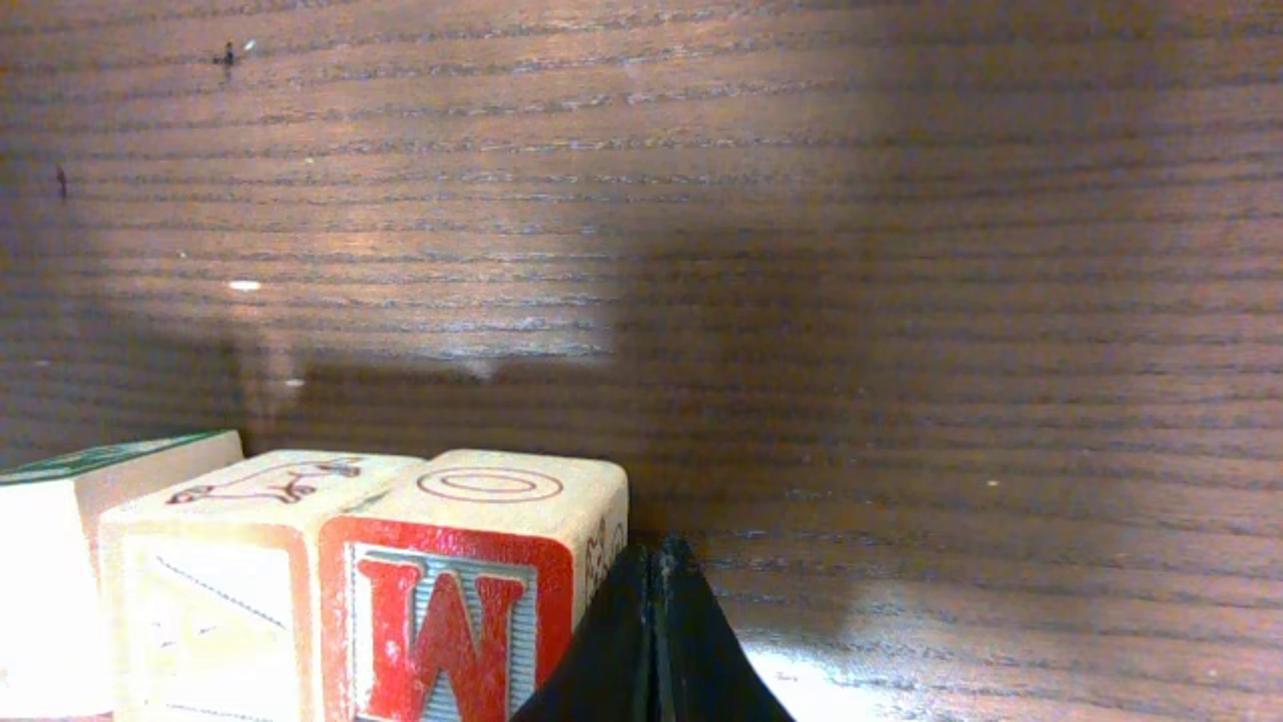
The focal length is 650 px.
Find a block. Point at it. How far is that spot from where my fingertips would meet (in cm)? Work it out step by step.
Where the fingertips would meet: at (634, 597), depth ≈ 9.5 cm
Block: at (466, 564), depth ≈ 7.4 cm
Forward = object depth - fingertip depth = 7.4 - 9.5 = -2.1 cm
Right of the fingertips ≈ -1.9 cm
Down from the fingertips ≈ -1.1 cm
Total distance = √(forward² + right² + down²) = √((-2.1)² + (-1.9)² + (-1.1)²) = 3.0 cm
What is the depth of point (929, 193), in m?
0.086
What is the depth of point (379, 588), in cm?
7.6
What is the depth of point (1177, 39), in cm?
7.9
